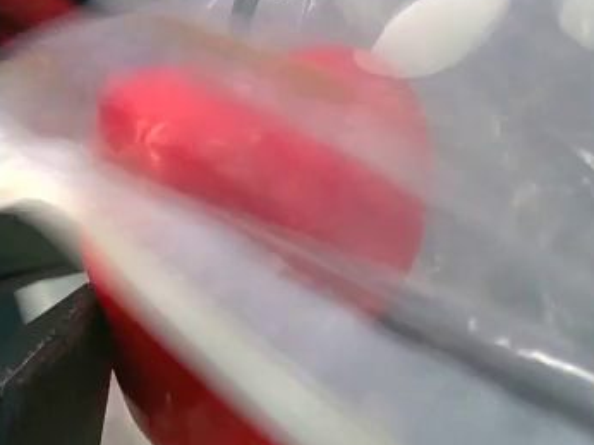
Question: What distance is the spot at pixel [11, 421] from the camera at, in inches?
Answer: 3.3 inches

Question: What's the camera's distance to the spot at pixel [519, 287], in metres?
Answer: 0.291 metres

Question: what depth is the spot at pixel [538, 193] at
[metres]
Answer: 0.290 metres

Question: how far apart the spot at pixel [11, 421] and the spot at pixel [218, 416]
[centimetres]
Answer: 4.8 centimetres

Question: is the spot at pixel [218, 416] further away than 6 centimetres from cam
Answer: yep

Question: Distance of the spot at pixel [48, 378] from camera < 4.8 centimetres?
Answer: nope

